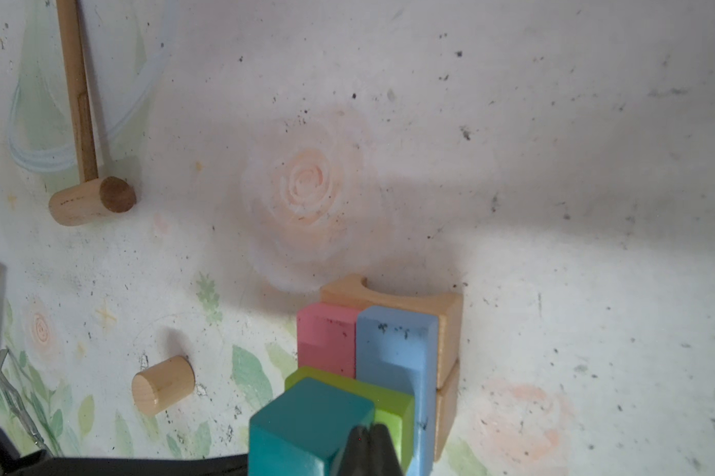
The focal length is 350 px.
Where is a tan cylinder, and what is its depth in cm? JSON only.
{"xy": [163, 384], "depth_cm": 23.9}
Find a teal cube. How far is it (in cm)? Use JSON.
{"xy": [301, 427], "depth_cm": 10.3}
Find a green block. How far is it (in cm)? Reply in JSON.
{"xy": [393, 403], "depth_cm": 12.1}
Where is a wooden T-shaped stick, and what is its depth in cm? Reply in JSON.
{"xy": [98, 198], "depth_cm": 24.0}
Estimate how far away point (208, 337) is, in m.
0.244
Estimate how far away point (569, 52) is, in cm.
12.8
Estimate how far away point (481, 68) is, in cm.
14.2
